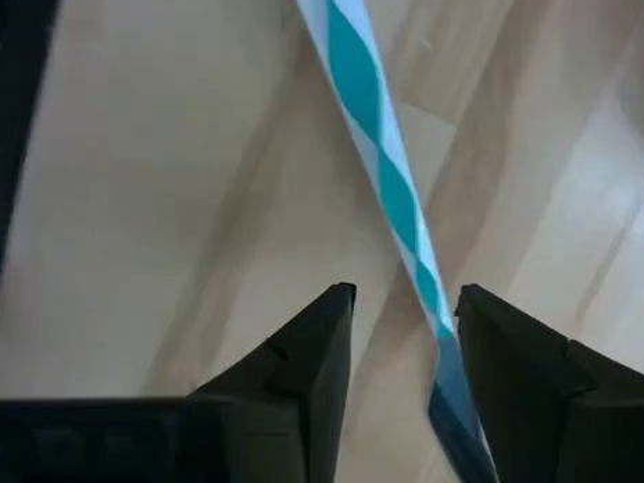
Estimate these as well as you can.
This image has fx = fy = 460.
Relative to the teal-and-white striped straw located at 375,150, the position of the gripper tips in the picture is lower.
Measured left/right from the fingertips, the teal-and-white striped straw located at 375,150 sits 1.0 cm left.
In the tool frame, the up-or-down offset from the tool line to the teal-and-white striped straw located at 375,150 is 3.2 cm up.
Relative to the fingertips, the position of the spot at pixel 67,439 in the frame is lower.
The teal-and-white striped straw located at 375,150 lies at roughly 13.0 cm from the camera.
